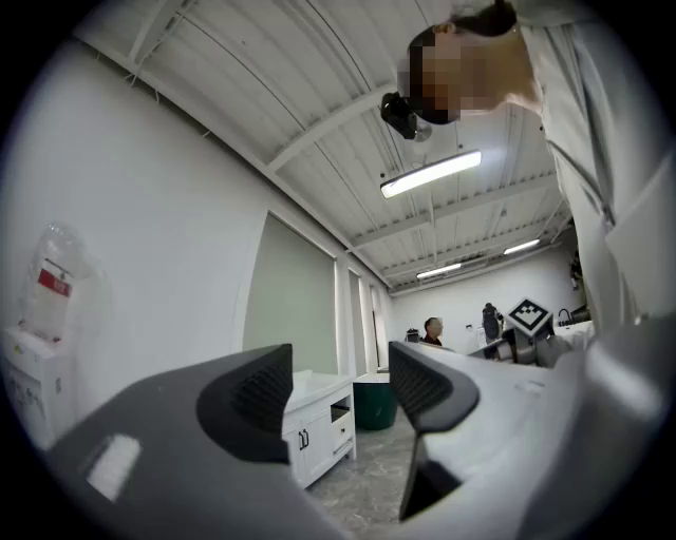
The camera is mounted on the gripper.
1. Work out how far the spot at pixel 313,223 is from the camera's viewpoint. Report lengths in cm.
roughly 224.1 centimeters
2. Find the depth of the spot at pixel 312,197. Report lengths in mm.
roughly 2019 millimeters
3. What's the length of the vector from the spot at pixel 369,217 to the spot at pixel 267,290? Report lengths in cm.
roughly 183.7 centimeters
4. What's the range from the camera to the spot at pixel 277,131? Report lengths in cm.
roughly 119.7 centimeters
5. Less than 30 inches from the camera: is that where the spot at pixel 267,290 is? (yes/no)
no
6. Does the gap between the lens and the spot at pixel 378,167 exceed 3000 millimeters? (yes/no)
no
